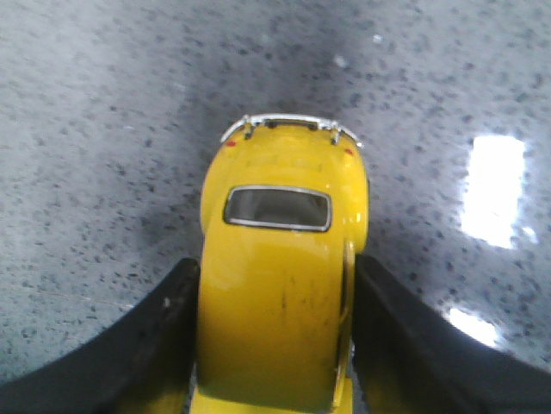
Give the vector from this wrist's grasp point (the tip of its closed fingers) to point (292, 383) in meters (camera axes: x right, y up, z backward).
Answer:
(0.004, -0.009, 0.023)

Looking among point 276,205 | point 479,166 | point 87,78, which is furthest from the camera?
point 87,78

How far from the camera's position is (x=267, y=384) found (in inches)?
3.69

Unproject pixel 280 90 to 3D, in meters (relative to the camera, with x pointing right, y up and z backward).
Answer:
(0.001, 0.030, -0.129)

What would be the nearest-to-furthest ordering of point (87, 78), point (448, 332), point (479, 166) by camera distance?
point (448, 332) < point (479, 166) < point (87, 78)

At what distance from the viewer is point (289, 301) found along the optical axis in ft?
0.30

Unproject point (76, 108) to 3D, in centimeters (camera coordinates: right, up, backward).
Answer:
(-6.9, 2.8, -14.7)

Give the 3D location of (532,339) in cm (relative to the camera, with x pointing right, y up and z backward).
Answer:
(7.2, -4.2, -12.0)

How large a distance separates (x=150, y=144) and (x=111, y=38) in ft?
0.12

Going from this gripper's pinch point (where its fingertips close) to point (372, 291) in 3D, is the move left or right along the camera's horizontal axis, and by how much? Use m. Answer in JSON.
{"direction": "right", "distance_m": 0.022}

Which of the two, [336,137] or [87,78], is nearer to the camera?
[336,137]

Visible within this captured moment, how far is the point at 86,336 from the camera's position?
15.7 centimetres

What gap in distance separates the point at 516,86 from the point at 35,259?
0.17m

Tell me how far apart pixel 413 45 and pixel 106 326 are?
0.14 metres

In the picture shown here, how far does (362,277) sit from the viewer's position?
101mm

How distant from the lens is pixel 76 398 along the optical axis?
5.3 centimetres

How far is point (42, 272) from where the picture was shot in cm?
15.8

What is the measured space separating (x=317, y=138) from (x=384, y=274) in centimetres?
3.7

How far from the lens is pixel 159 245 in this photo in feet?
0.48

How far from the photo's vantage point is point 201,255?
0.467 ft

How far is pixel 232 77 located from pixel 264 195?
0.167ft

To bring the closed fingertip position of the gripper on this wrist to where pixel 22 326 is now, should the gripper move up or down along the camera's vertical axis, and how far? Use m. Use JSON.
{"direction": "down", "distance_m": 0.019}

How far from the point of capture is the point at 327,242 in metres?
0.09

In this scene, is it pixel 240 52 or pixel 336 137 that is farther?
pixel 240 52

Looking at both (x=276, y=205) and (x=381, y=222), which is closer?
(x=276, y=205)

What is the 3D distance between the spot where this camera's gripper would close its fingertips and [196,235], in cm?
4.1

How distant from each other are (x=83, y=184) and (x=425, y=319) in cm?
12.1
